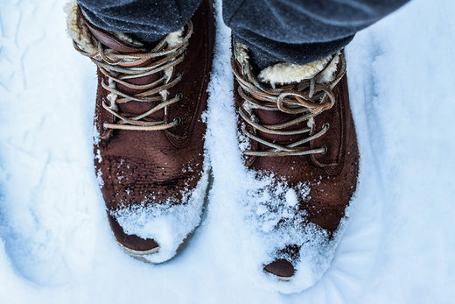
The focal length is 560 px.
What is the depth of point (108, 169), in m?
0.547
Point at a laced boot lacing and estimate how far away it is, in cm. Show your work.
Pixel: (137, 70)
Edge pixels: (103, 124), (192, 32)
Apparent size = sqrt((192 - 103)^2 + (124 - 32)^2) = 128 px
Physical size: about 11.2 cm
Distance = focal length * physical size / apparent size = 560 * 11.2 / 128 = 49.0 cm
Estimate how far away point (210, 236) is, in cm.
59.9
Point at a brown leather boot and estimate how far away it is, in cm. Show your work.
Pixel: (297, 159)
Edge pixels: (290, 64), (307, 286)
Apparent size = sqrt((307 - 290)^2 + (286 - 64)^2) = 223 px
Physical size: about 20.8 cm
Distance = focal length * physical size / apparent size = 560 * 20.8 / 223 = 52.2 cm
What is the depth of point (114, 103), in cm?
52.3
